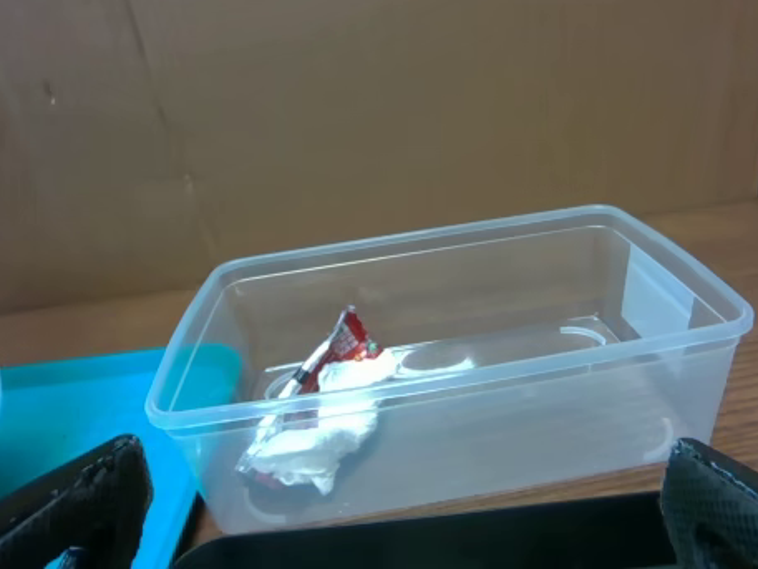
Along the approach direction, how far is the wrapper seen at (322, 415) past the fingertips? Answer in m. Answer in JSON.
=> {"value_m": 0.133}
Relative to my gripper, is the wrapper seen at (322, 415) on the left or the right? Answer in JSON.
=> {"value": "left"}
